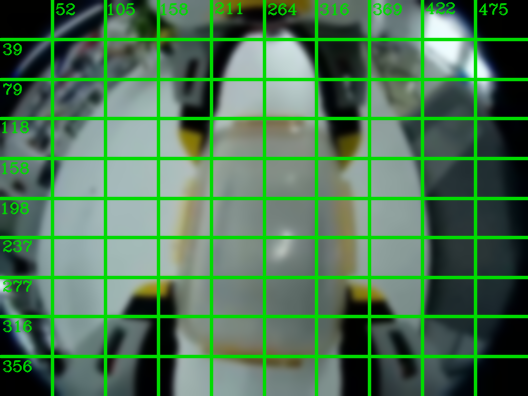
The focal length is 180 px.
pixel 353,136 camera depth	106 millimeters.
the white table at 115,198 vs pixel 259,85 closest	The white table at 115,198.
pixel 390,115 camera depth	226 millimeters.
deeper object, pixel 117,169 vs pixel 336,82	Pixel 117,169.
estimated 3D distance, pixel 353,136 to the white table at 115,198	339 millimeters.
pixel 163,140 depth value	253 millimeters.
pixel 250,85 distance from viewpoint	283 millimeters.
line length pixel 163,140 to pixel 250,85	192 millimeters.
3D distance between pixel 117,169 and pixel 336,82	366 millimeters.
